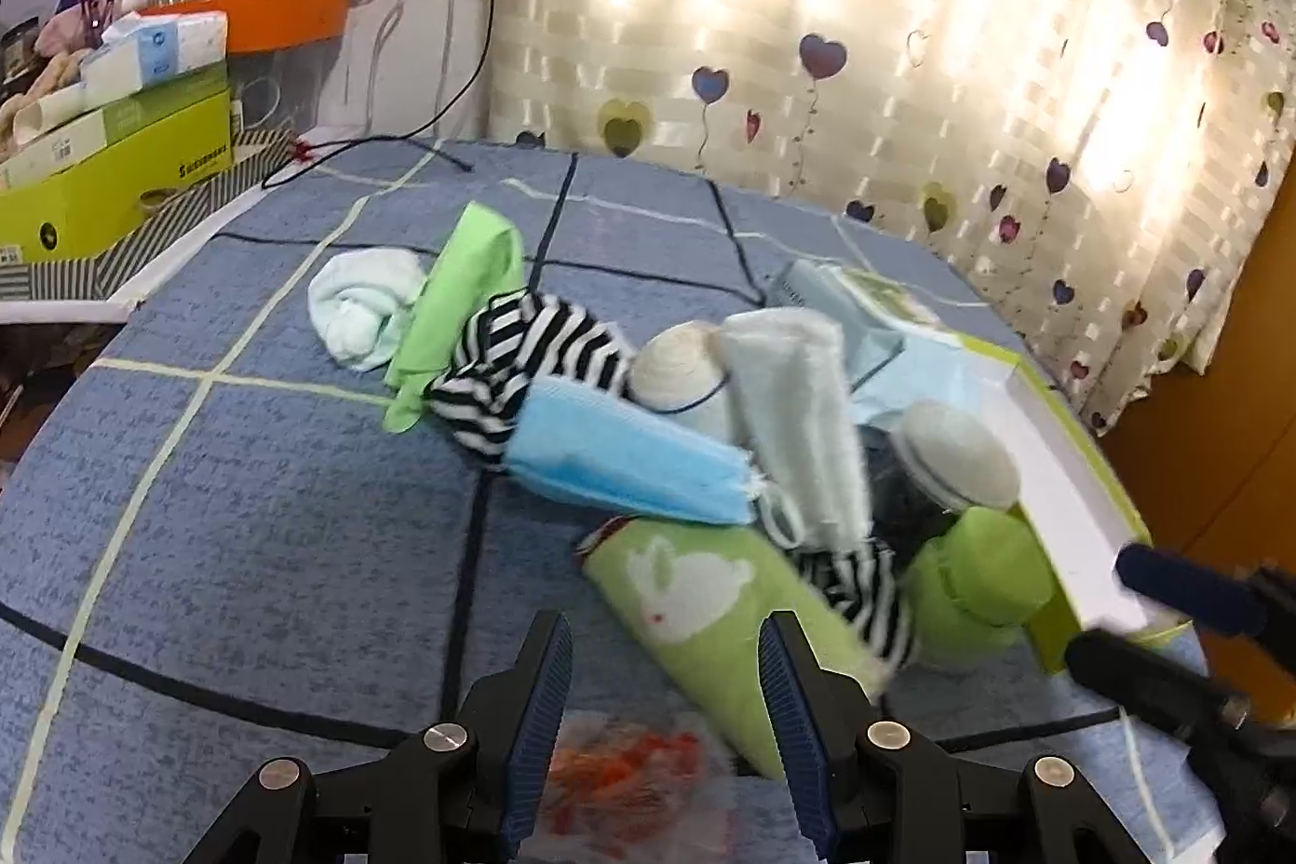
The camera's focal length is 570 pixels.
(1) Picture-wise, does getting the blue mask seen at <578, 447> to the green towel seen at <479, 262> require moving it down or up?
Solution: up
(2) At a 5 centimeters opening, is the blue mask narrow enough for the gripper fingers? True or false?
Solution: True
